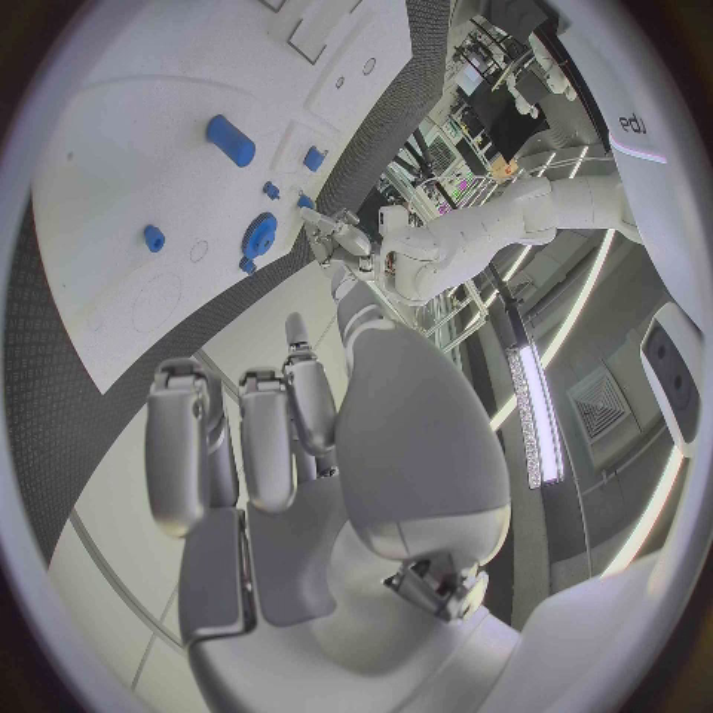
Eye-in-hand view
Input: in the picture how much farther away the spot at pixel x=499, y=416 is than the spot at pixel x=213, y=269
In centimetres, please.
Output: 117.5 cm
Input: Distance of the spot at pixel x=520, y=404 from the lens? In centimetres, please.
Output: 49.7 cm
Input: The spot at pixel x=272, y=213 nearer to the lens than the spot at pixel x=254, y=207?
Output: no
Input: Depth-wise, how much farther is the spot at pixel x=486, y=363 than the spot at pixel x=230, y=152? In centimetres, please.
Output: 252.3 cm
Input: Could you tell me how far apart the spot at pixel x=230, y=152 and the spot at pixel x=486, y=363 really are? In centimetres, please.
Output: 330.0 cm
